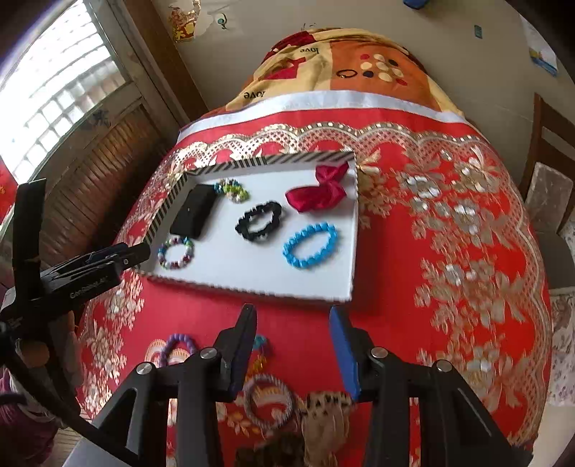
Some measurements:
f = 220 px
Tell me whether pixel (448, 298) is closer to the camera than pixel (263, 73). True or false?
true
Tell me whether pixel (198, 98) is closer to the camera than pixel (335, 257). True or false?
false
Tell me whether pixel (340, 133) is closer to the camera than pixel (428, 185). True or false?
false
Distance, pixel (340, 133) to pixel (335, 257)?
~24.5 cm
What depth would a depth sensor at the camera report for pixel (412, 380)?
~6.2 cm
Can you estimate how far pixel (412, 380) is from pixel (448, 298)?
~18.8 cm
How far is pixel (428, 185) to pixel (198, 98)?
~89.4 cm
